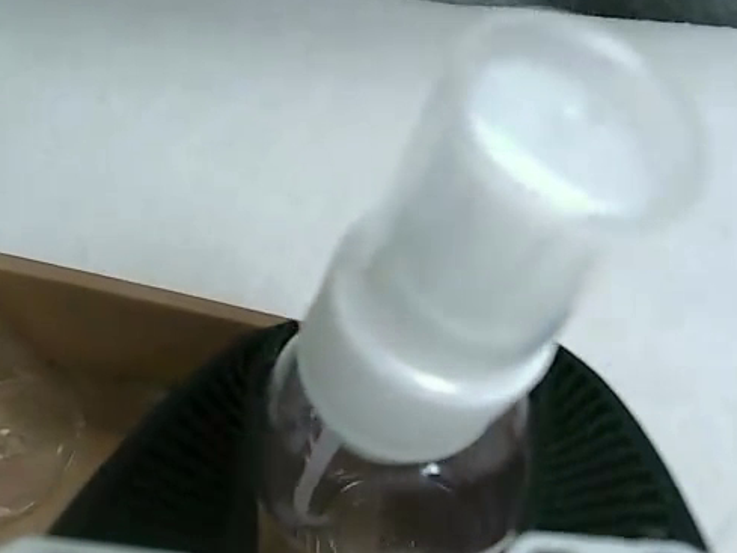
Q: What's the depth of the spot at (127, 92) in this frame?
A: ~300 millimeters
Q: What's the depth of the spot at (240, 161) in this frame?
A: ~272 millimeters
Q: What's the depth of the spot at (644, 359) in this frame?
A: ~236 millimeters
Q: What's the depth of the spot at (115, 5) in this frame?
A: ~335 millimeters
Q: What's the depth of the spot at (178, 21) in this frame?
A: ~326 millimeters
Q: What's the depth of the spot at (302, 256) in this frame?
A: ~249 millimeters
